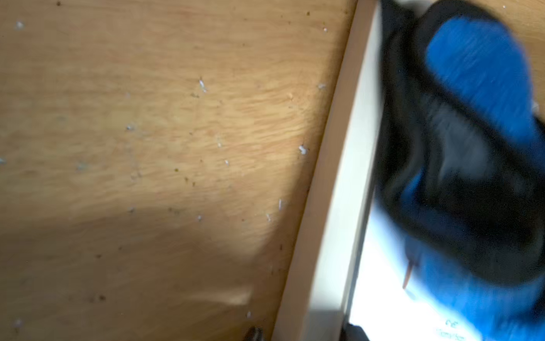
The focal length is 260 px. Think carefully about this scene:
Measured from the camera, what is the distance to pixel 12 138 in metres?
0.082

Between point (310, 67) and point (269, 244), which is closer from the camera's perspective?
point (269, 244)

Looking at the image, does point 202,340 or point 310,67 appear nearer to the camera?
point 202,340

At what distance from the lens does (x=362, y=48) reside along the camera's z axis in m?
0.112

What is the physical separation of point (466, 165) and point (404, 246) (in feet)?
0.134

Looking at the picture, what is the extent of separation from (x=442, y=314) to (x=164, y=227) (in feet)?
0.418

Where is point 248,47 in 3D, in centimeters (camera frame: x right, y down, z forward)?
(-0.9, -4.7, 11.2)

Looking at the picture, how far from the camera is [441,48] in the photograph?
10.5cm

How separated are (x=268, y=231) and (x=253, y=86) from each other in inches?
2.19

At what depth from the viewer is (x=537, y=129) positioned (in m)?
0.108

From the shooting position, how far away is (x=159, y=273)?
87mm

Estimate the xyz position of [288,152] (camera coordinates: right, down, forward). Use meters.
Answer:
(0.007, -0.007, 0.110)

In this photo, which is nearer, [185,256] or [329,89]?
[185,256]

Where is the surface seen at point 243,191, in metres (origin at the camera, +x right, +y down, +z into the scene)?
(-0.011, 0.008, 0.101)

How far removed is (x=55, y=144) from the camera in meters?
0.085

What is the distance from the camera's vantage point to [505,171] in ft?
0.310

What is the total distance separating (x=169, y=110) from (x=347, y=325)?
9.5 cm

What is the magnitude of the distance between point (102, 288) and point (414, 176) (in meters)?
0.111

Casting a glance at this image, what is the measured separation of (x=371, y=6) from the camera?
0.121 m

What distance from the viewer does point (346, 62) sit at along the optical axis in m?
0.118

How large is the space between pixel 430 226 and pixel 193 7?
0.120 meters
